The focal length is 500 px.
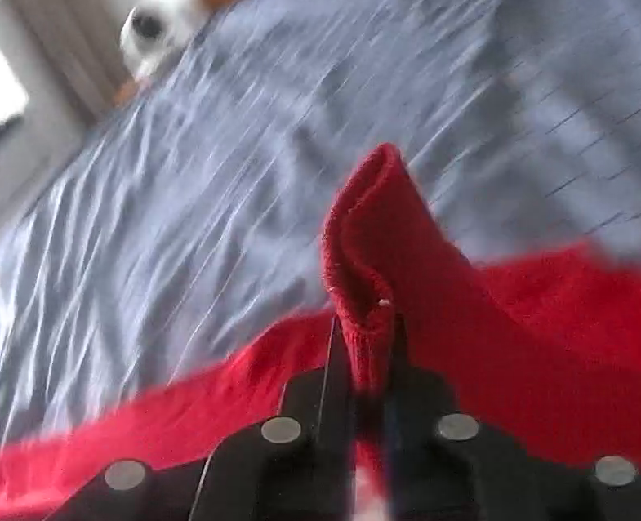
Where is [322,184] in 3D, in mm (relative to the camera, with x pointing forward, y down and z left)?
(540, -82, -2)

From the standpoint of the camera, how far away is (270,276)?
1.508 feet

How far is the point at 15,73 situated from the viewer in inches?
75.49

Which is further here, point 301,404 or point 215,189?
point 215,189

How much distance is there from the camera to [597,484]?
63 mm

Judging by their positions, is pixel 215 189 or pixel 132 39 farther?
pixel 132 39

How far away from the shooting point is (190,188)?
0.688m

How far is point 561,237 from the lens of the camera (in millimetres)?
334

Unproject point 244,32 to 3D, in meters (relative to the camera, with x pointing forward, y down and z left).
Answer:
(1.281, -0.623, 0.220)

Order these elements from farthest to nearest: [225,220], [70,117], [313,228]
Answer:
1. [70,117]
2. [225,220]
3. [313,228]

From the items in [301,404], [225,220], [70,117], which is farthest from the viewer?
[70,117]

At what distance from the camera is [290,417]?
8.6 centimetres

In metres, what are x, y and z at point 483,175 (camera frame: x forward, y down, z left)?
(0.417, -0.072, -0.142)

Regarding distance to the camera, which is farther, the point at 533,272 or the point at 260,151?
the point at 260,151

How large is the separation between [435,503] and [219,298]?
0.418 m

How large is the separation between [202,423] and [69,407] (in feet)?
0.618

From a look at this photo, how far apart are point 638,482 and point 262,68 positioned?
1.039m

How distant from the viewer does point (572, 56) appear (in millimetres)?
513

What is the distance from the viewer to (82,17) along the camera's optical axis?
200.4 centimetres

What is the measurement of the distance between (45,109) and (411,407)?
98.10 inches

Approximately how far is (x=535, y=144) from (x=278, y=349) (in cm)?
29.2

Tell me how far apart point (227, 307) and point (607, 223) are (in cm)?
33.0

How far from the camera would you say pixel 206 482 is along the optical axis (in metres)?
0.070
